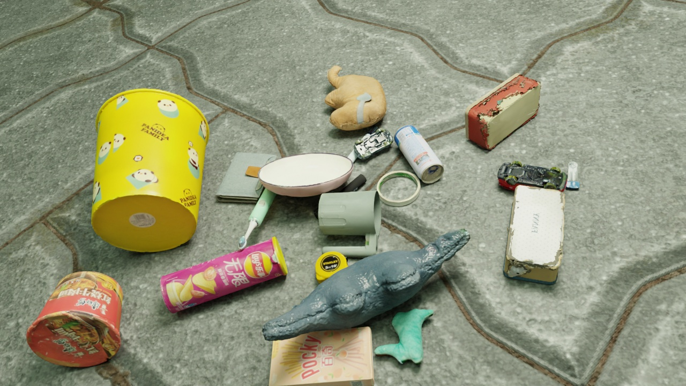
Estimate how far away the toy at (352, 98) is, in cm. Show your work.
Edge pixels: (339, 66), (339, 129)
Real size parallel to the image plane: about 14.7 cm
Size in the image = 129 - 66 = 63 px
Focal length: about 490 px
Distance = focal length * real size / size in the image = 490 * 14.7 / 63 = 114.3 cm
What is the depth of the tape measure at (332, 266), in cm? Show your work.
Edge pixels: (315, 276), (346, 257)
Real size parallel to the image plane: about 6.2 cm
Size in the image = sqrt((346 - 315)^2 + (276 - 257)^2) = 36 px
Distance = focal length * real size / size in the image = 490 * 6.2 / 36 = 84.4 cm
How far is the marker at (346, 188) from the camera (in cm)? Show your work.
Edge pixels: (314, 216), (365, 177)
Real size parallel to the image plane: about 12.9 cm
Size in the image = sqrt((365 - 314)^2 + (216 - 177)^2) = 64 px
Distance = focal length * real size / size in the image = 490 * 12.9 / 64 = 98.8 cm
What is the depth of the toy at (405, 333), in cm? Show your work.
Edge pixels: (414, 308), (400, 363)
Real size parallel to the image plane: about 8.6 cm
Size in the image = sqrt((414 - 400)^2 + (363 - 308)^2) = 57 px
Distance = focal length * real size / size in the image = 490 * 8.6 / 57 = 73.9 cm
